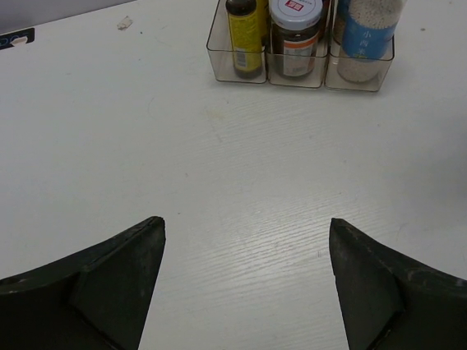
I need to move sideways to line up with the tray located at (233, 77), and the move is 30 millimeters left.
To be in line with the yellow bottle located at (244, 34), the fingertips should slide 12 millimeters left.
To be level with the yellow bottle located at (244, 34), the gripper must still advance 320 millimeters.
